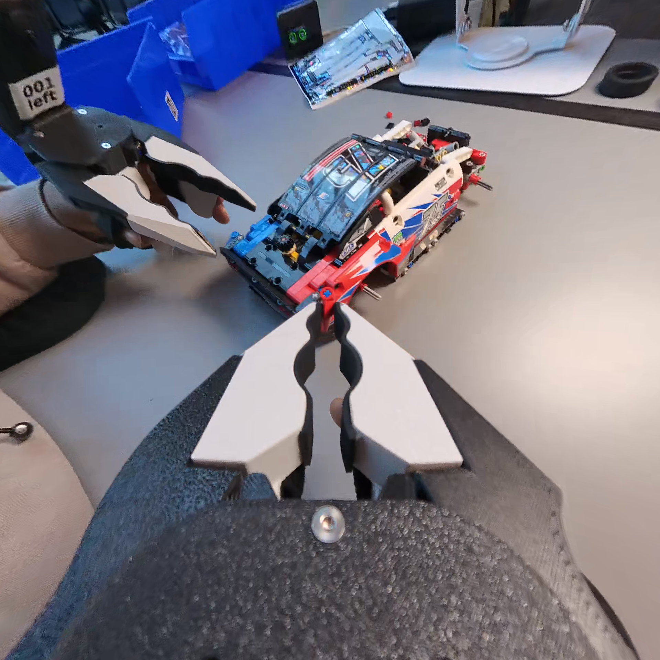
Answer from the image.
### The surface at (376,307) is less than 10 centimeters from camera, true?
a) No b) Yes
a

